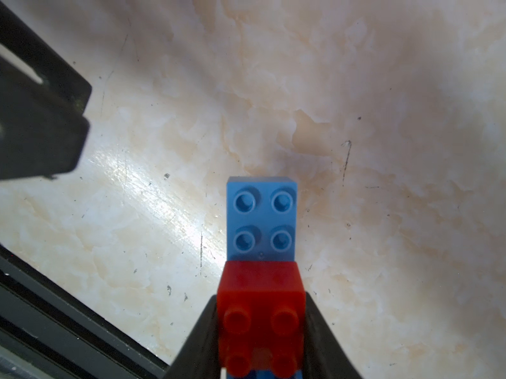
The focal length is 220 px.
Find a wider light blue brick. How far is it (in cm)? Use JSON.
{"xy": [262, 215], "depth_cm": 9.7}
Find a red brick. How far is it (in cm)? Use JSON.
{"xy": [261, 281], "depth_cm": 8.4}
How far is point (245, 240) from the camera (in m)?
0.097
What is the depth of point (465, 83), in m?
0.179
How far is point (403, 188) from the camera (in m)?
0.186
